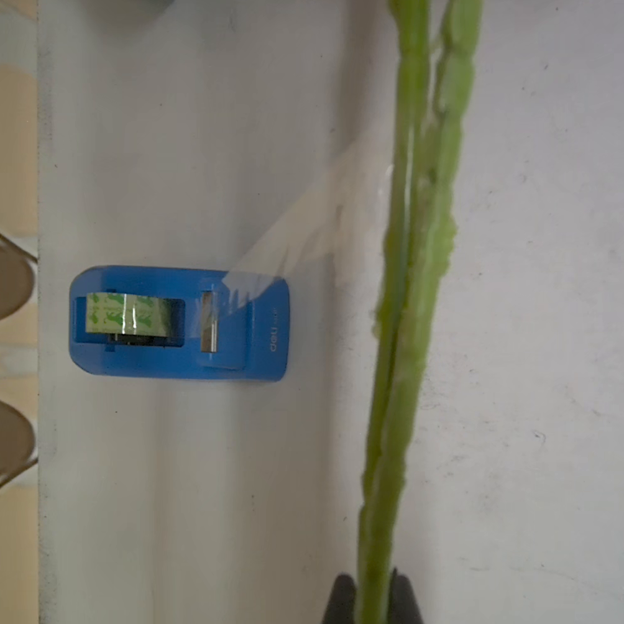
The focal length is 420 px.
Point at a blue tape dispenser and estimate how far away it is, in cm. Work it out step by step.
Location: (153, 321)
Endpoints: (70, 319), (289, 327)
Span in the image = √((289 - 70)² + (327 - 319)²) = 219 px
Physical span ≈ 11.6 cm
Distance from the camera = focal length × physical span / span in the image = 420 × 11.6 / 219 = 22.2 cm
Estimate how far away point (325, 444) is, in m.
0.21
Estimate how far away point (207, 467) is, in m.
0.25
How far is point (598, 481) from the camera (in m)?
0.15
